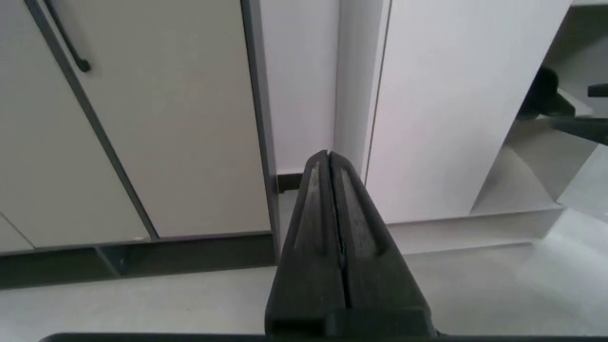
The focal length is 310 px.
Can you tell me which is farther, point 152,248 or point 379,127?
point 152,248

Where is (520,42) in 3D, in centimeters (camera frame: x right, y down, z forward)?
(30.1, -18.4, 42.4)

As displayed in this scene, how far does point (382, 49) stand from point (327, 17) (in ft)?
0.795

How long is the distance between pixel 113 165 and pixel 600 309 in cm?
99.9

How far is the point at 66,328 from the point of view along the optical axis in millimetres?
630

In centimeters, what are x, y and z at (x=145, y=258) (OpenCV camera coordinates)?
(-35.9, 19.2, 71.0)

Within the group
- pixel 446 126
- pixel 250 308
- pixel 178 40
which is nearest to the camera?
pixel 178 40

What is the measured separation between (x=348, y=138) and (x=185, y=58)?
345mm

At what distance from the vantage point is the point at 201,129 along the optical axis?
18.62 inches

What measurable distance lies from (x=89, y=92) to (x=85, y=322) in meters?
0.495

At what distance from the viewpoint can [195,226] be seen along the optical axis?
609mm

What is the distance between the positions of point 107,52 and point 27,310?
61.6 centimetres

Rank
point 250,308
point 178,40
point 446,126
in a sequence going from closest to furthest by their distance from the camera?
point 178,40
point 446,126
point 250,308

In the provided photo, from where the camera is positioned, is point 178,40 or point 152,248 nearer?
point 178,40

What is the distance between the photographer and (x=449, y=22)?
0.398 meters

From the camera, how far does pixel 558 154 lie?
67.4 cm

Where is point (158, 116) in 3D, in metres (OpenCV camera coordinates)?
(-0.211, -0.086, 0.453)

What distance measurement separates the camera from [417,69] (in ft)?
1.432

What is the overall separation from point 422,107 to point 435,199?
22.2cm

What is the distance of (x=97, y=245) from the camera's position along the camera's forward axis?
61.3 centimetres

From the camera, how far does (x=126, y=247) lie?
716mm

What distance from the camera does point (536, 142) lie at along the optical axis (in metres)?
0.735
